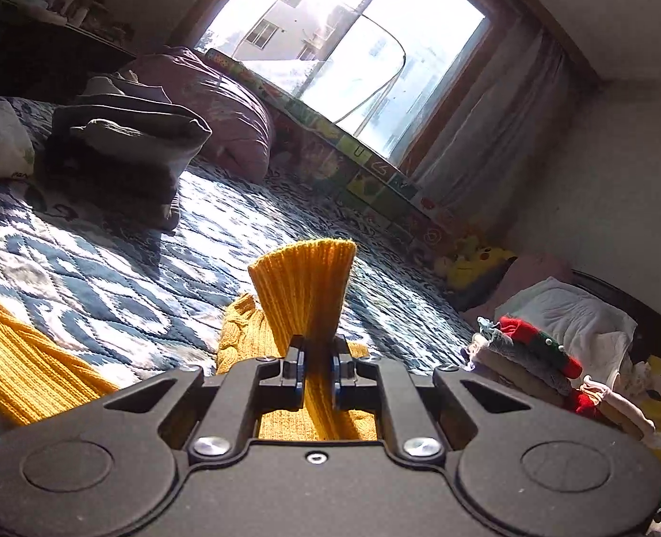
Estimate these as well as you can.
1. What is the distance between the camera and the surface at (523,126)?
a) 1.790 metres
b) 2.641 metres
a
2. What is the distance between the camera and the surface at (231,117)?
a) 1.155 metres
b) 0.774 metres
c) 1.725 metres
a
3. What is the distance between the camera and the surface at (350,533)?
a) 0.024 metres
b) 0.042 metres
b
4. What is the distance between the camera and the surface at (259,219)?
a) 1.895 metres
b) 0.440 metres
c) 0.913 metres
c
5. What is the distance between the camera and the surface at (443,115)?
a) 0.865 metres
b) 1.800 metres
b
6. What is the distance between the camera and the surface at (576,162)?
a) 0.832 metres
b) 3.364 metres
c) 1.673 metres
c
